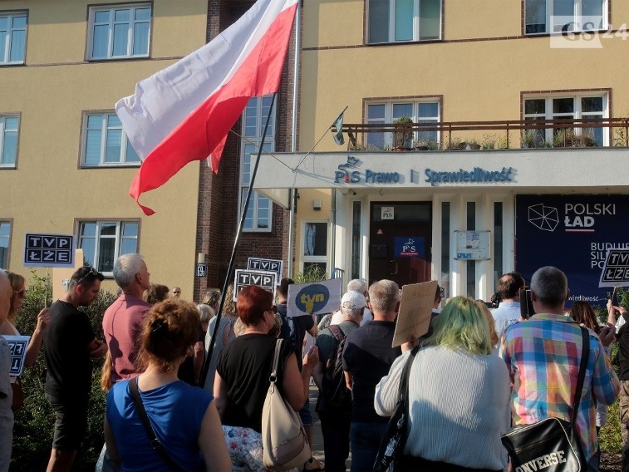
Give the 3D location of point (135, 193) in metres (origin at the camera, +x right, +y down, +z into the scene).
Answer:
(-1.66, -0.40, 6.11)

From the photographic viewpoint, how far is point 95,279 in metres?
5.57

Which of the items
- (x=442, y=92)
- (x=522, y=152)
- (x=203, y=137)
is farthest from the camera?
(x=442, y=92)

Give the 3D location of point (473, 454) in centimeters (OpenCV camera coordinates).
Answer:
(81, 111, 335)

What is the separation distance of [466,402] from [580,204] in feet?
44.5

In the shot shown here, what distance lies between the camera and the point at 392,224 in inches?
656

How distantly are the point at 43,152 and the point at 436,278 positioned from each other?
12.4 metres

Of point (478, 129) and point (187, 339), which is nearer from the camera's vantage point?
point (187, 339)

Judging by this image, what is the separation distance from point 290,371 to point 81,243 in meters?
17.1

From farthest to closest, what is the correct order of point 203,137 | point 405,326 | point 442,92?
point 442,92, point 203,137, point 405,326

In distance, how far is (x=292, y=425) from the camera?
3.91m

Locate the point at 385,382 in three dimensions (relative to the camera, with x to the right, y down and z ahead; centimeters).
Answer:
(40, 83, 372)

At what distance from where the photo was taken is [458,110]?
17.3 m

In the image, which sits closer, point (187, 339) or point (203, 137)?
point (187, 339)

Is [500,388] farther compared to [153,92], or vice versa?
[153,92]

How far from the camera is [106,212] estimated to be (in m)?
19.4

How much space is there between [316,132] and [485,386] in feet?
49.8

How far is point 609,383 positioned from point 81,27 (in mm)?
20086

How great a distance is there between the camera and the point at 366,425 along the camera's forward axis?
4597 millimetres

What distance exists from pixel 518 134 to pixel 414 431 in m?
14.7

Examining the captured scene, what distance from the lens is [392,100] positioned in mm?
17824

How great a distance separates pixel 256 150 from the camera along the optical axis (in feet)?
64.1

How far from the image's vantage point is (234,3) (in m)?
20.0
